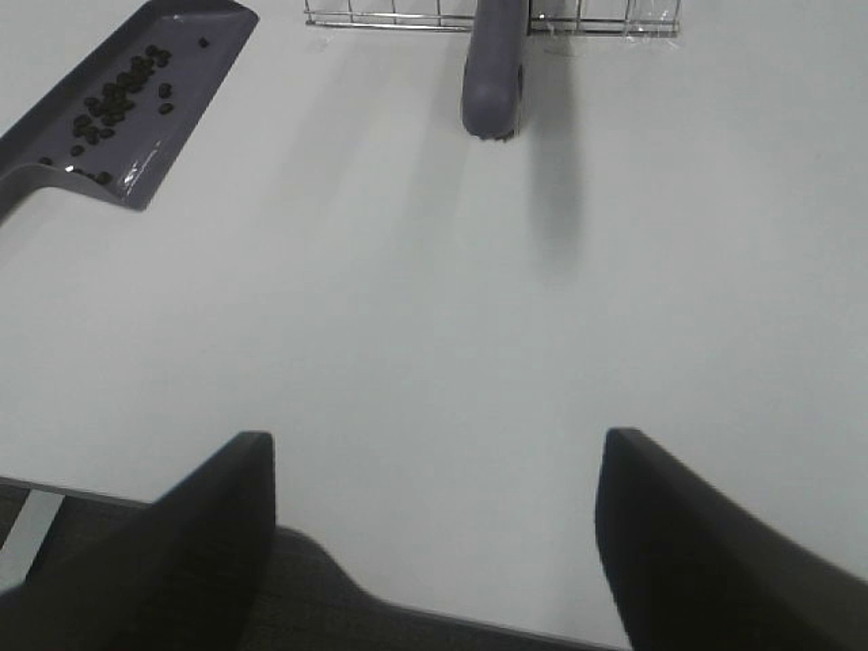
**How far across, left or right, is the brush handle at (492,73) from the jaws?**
right by 3.1 cm

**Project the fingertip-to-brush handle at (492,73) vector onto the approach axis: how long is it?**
22.4 cm

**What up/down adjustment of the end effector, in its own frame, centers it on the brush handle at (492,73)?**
up by 5.9 cm

